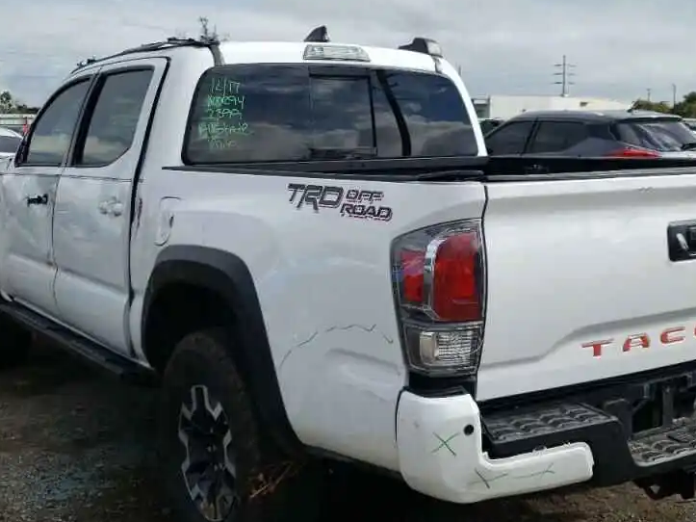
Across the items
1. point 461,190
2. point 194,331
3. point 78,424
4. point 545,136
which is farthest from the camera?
point 545,136

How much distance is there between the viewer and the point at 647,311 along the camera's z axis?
2.91 meters

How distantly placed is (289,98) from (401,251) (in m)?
1.86

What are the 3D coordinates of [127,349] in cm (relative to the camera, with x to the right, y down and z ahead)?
(-96, 38, 402)

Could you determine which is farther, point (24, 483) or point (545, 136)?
point (545, 136)

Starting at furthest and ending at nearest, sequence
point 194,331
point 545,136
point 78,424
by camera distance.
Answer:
1. point 545,136
2. point 78,424
3. point 194,331

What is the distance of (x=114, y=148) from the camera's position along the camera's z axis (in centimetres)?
425

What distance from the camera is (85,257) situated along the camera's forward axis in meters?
4.40

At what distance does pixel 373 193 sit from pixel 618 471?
1097mm

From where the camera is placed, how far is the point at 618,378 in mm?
2950

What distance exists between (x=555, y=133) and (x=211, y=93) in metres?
9.85

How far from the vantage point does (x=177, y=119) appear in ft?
12.7

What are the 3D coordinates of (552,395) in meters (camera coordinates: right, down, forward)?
(0.62, 0.41, 2.82)

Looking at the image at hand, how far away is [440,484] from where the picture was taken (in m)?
2.53

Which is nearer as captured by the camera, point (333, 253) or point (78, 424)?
point (333, 253)

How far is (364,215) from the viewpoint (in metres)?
2.67

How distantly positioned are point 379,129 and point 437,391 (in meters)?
2.17

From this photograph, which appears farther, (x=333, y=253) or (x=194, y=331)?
(x=194, y=331)

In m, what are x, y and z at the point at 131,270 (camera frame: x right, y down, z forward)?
(-0.92, 0.04, 3.89)

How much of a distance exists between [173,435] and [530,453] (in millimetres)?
1573

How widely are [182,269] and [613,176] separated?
5.15ft

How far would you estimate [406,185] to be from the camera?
2.57 metres

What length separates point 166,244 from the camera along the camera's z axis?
11.8 ft
